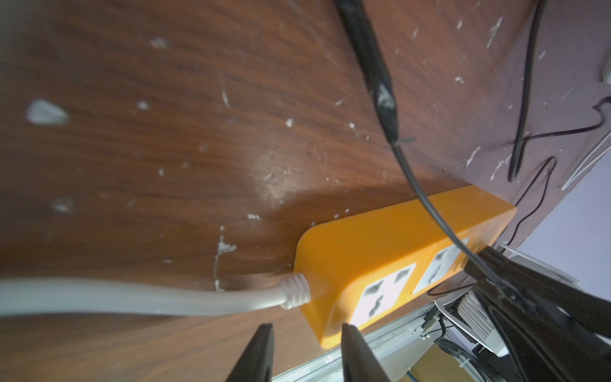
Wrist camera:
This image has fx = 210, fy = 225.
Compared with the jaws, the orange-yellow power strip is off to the right.
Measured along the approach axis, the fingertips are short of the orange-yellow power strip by 0.9 centimetres.
